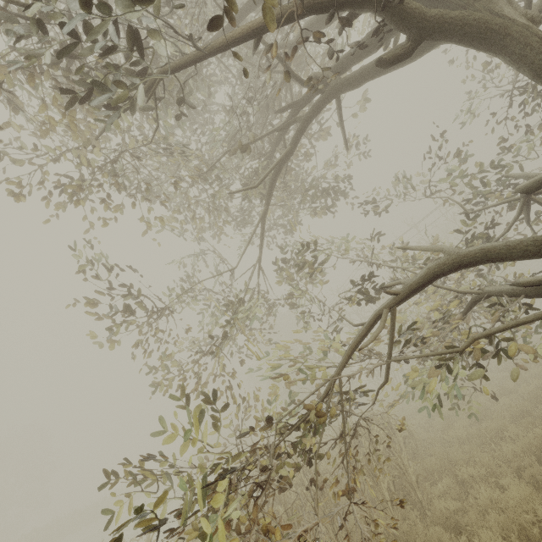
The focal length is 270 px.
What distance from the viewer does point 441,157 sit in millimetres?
5750

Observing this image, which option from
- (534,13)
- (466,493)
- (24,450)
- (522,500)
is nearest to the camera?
(534,13)

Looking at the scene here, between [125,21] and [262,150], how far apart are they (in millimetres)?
3211

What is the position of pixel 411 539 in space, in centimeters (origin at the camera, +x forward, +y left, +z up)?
(511, -264, -506)

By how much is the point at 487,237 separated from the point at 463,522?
218 inches

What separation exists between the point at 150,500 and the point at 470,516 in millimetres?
33915

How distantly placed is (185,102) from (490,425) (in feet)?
36.6

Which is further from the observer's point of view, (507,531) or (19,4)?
(507,531)

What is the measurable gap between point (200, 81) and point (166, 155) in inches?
149

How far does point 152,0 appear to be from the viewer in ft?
6.49

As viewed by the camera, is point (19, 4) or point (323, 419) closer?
point (19, 4)

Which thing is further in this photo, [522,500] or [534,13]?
[522,500]

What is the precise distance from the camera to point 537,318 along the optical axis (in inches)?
111

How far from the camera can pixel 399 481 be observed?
23.3ft

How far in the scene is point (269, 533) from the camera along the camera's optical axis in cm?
285

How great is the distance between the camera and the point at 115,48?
221 centimetres

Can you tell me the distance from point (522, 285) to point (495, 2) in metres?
3.05

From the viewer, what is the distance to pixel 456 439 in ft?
27.9

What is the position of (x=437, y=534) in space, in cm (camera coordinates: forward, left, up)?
(496, -305, -483)

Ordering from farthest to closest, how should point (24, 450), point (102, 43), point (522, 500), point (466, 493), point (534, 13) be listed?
point (24, 450)
point (466, 493)
point (522, 500)
point (534, 13)
point (102, 43)

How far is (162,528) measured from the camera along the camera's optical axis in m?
17.3
